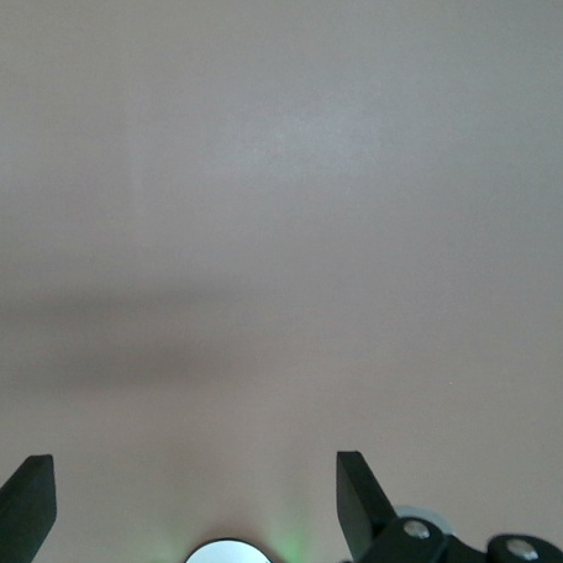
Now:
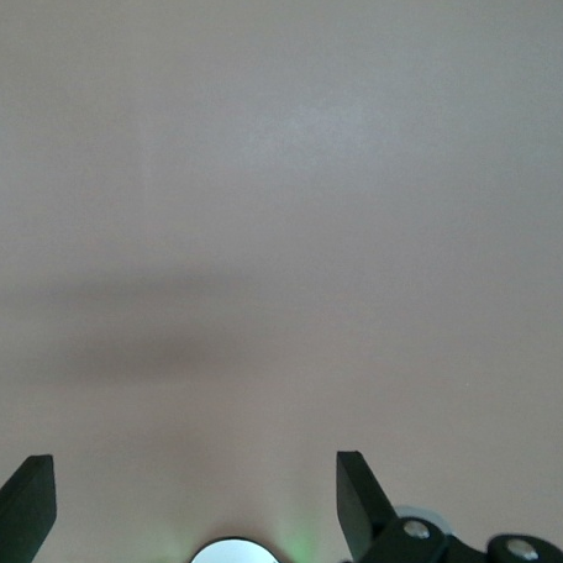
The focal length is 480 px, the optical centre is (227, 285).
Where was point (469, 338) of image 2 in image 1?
[451, 338]
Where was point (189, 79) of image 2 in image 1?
[177, 92]
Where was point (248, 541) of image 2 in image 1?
[241, 542]
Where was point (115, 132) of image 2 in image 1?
[106, 143]
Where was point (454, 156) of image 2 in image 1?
[432, 163]
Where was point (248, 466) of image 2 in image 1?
[239, 467]
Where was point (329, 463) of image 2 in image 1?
[319, 464]
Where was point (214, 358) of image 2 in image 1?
[204, 361]
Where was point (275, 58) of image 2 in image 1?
[260, 71]
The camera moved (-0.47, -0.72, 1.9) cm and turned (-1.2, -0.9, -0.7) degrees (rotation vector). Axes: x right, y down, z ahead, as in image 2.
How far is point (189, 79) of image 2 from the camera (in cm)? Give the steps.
Same point in image 1: (177, 92)
Lens distortion: small
With the camera's turn undone = (177, 92) rotated by (1.2, 0.9, 0.7) degrees = (187, 80)
Parallax in x = 187 - 189 = -2 px, too small to triangulate
Depth ≈ 59.4 cm
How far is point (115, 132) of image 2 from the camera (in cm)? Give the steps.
Same point in image 1: (106, 143)
Lens distortion: small
With the camera's turn undone = (106, 143) rotated by (1.2, 0.9, 0.7) degrees = (115, 131)
Parallax in y = 131 - 132 = -1 px, too small to triangulate
Depth ≈ 61.0 cm
